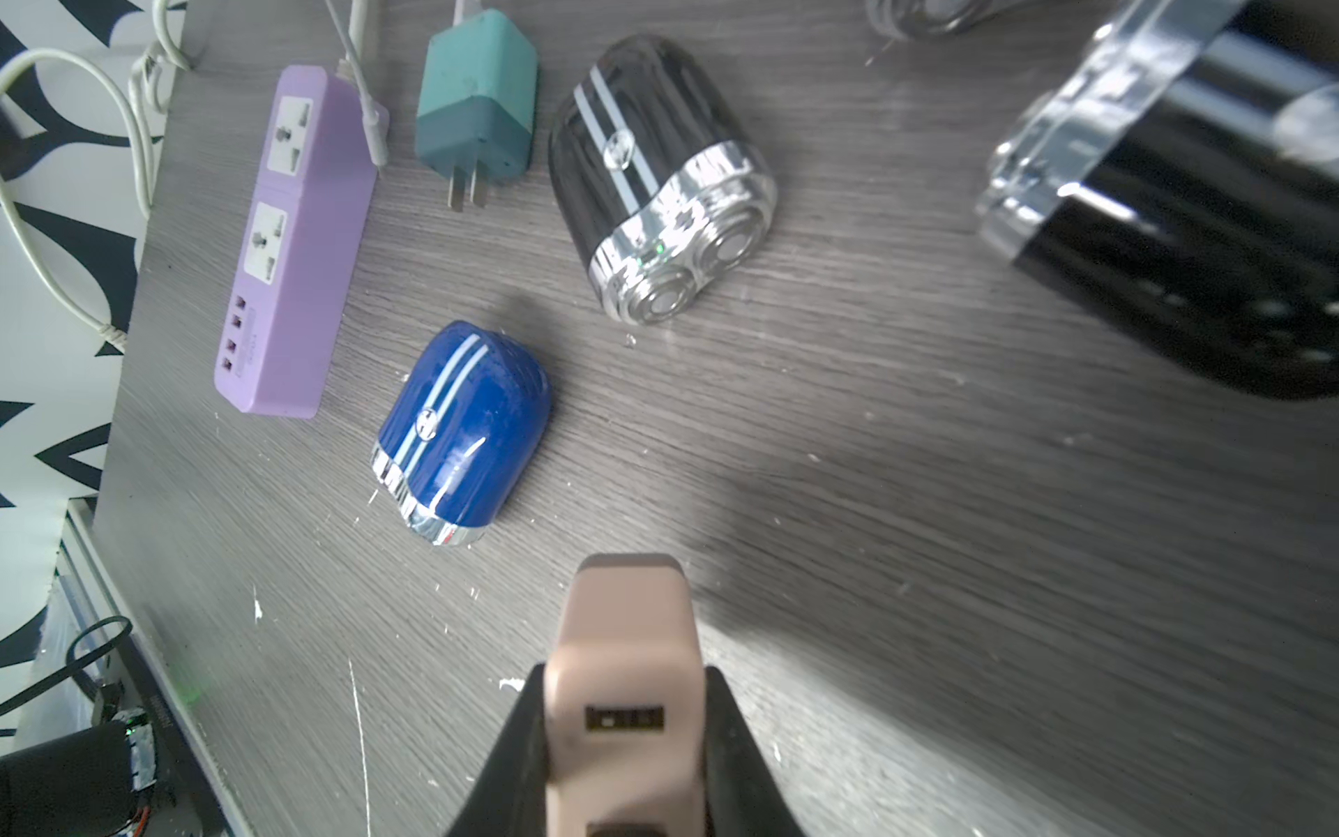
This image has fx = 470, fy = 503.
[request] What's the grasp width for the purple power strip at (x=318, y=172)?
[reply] Around 5.5 cm across.
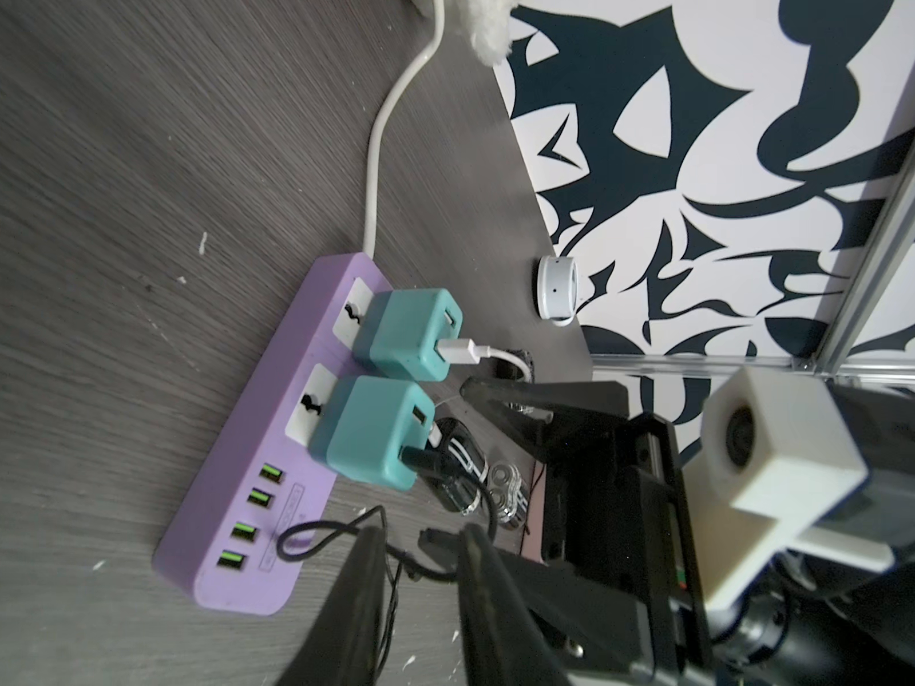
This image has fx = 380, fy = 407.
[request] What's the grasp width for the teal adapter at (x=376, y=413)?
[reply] Around 5.1 cm across.
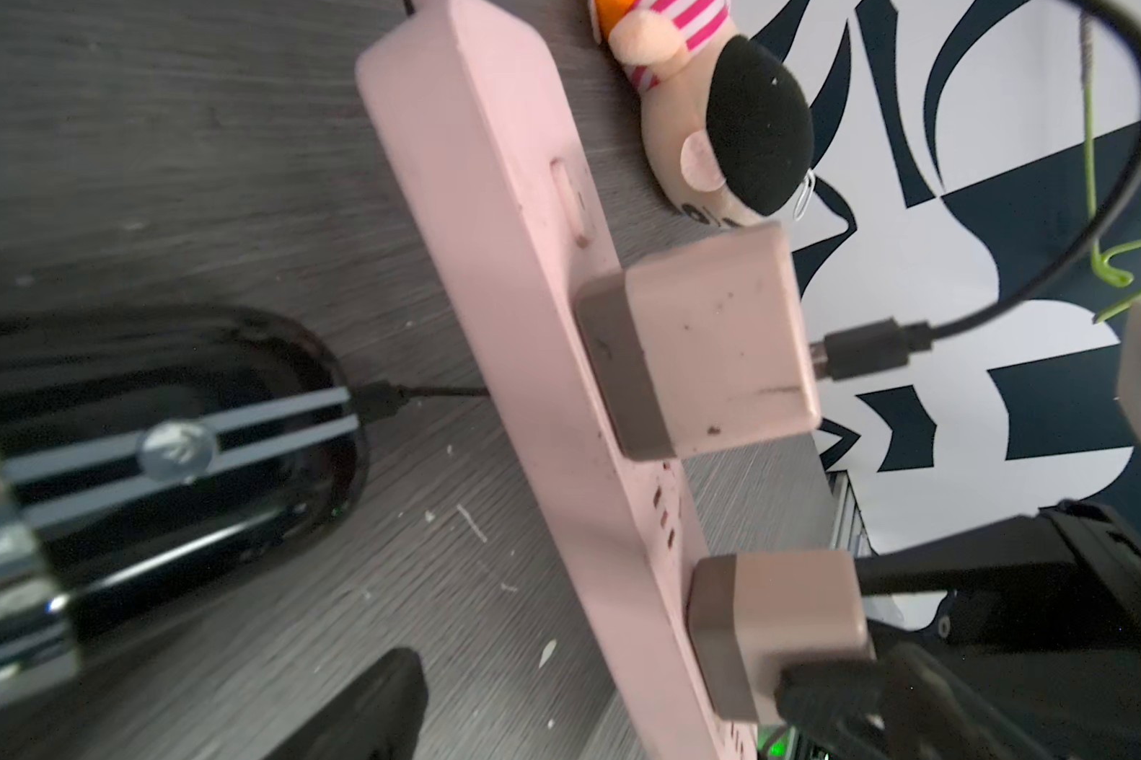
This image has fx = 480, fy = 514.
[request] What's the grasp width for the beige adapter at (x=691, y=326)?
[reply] Around 4.2 cm across.
